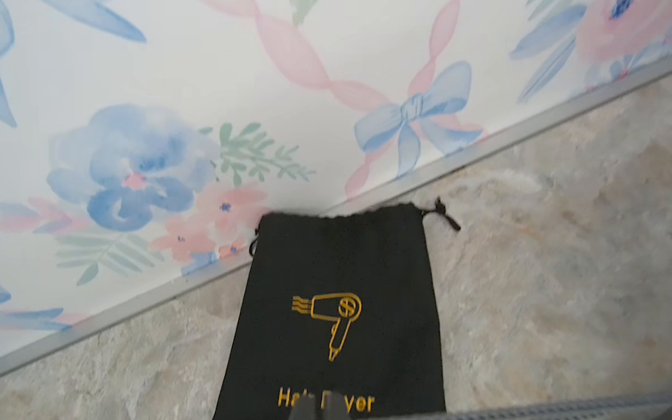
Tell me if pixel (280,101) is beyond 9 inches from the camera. Yep.
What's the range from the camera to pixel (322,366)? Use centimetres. 35.8 centimetres.
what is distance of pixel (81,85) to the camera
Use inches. 11.7 inches.
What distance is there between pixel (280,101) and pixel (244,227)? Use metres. 0.165 metres.
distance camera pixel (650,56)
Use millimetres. 495 millimetres.
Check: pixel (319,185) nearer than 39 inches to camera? Yep.
